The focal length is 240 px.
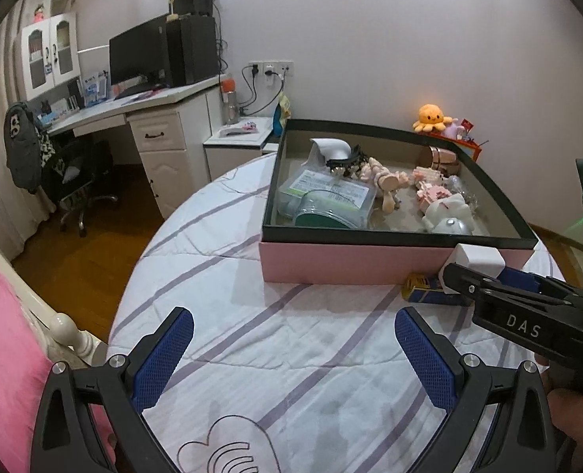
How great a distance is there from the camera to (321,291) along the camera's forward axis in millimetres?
190

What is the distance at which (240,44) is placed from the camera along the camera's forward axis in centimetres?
101.4

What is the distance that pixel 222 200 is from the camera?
0.895ft

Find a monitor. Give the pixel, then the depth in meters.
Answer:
(138, 60), 0.943 meters

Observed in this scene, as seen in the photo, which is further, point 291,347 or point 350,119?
point 350,119

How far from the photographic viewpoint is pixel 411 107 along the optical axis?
1.093m

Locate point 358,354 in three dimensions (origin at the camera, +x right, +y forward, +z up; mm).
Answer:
(47, 152, -83)

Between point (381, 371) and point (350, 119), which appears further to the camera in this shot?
point (350, 119)

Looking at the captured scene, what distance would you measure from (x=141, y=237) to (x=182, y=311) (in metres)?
1.396

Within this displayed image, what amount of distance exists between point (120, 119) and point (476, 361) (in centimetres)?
132.7

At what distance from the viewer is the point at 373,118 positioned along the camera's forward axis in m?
1.195

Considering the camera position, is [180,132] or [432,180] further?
[180,132]

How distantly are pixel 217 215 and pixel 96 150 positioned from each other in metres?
1.685

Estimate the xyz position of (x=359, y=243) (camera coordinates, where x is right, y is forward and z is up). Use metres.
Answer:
(0.047, 0.165, -0.005)

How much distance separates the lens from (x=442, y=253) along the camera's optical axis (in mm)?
165

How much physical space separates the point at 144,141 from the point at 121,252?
642mm

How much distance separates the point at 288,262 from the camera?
17.9 cm

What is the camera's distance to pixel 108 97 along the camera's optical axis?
4.061 feet
